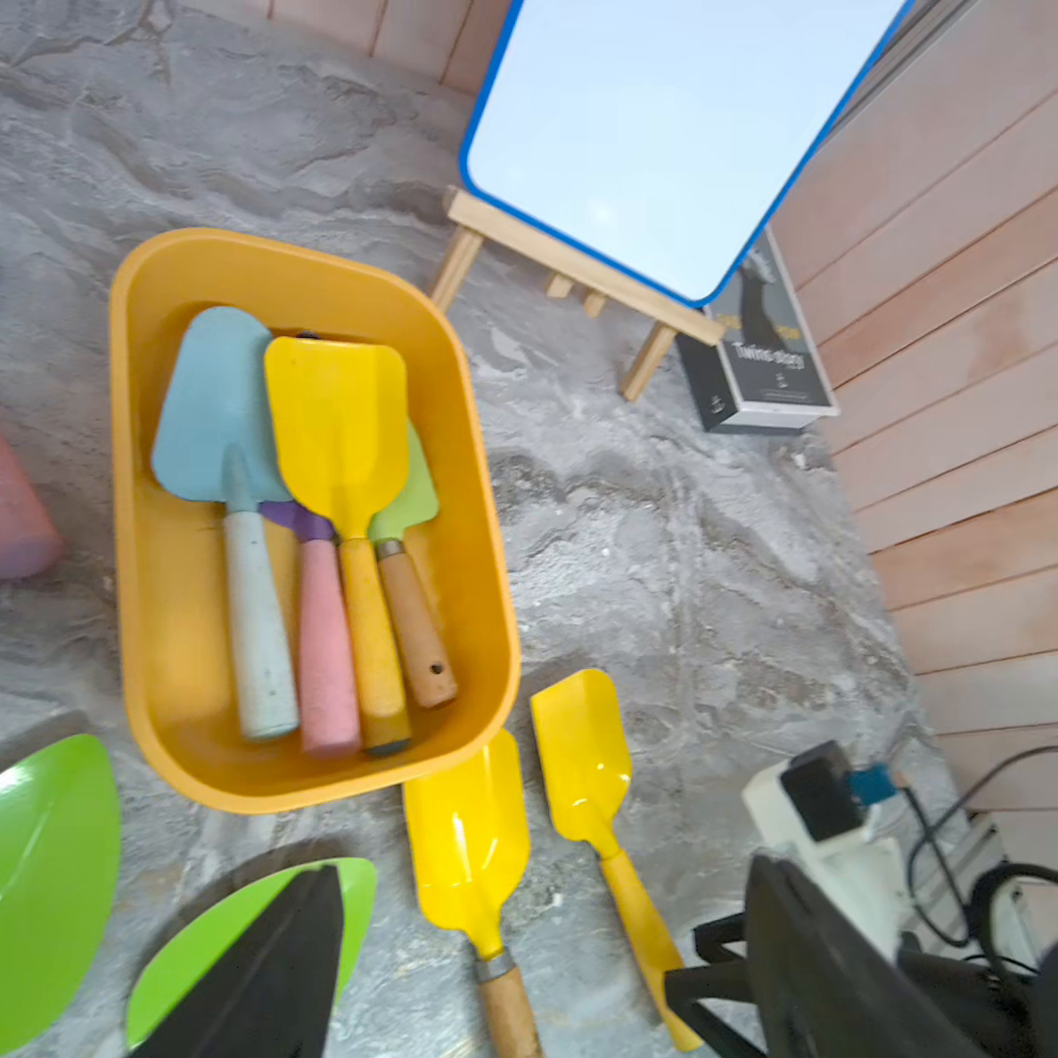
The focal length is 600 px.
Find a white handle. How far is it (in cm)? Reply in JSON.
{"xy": [259, 633], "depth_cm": 27.4}
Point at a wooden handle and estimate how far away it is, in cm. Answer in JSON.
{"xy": [408, 603], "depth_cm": 31.6}
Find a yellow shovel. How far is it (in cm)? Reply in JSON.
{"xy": [574, 710], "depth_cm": 36.3}
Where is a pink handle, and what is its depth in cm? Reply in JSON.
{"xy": [16, 540], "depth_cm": 22.6}
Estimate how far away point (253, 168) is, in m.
0.373
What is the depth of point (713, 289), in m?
0.440
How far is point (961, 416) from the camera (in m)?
0.626
